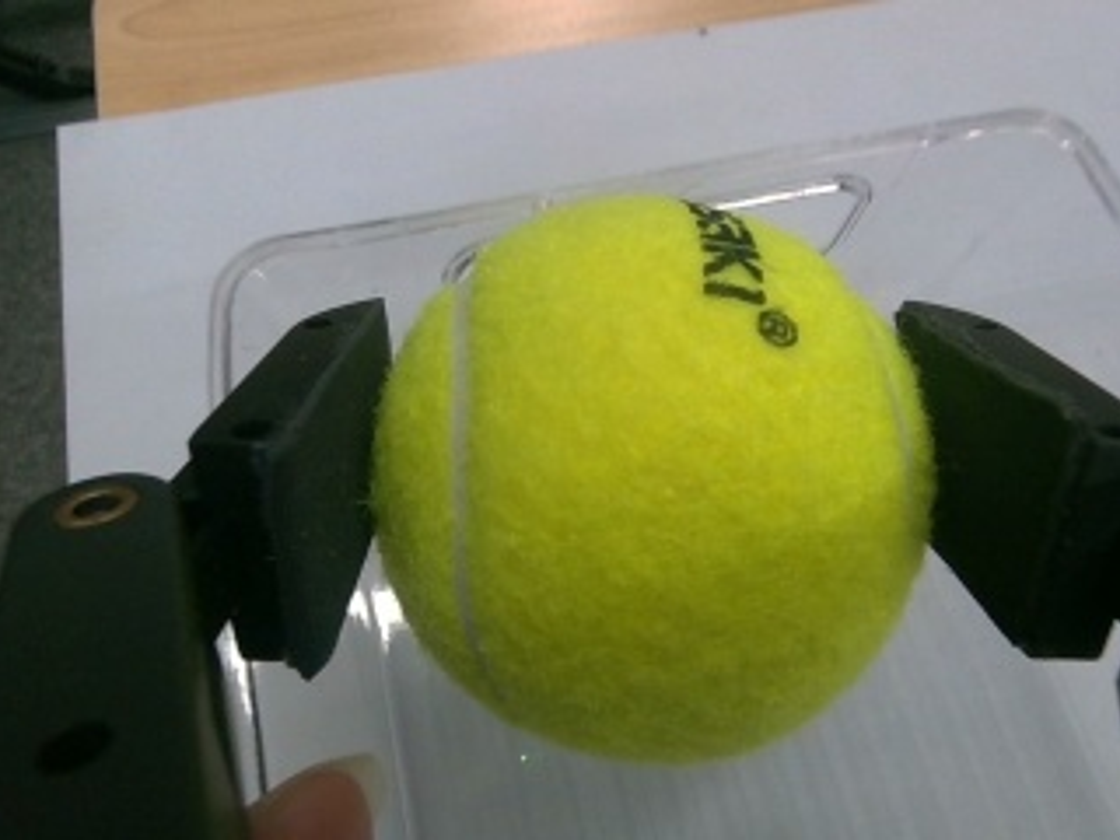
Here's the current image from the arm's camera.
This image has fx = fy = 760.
the yellow tennis ball seen at (645, 474) measured width = 0.07 meters.
measured depth of the yellow tennis ball seen at (645, 474) = 0.08 meters.
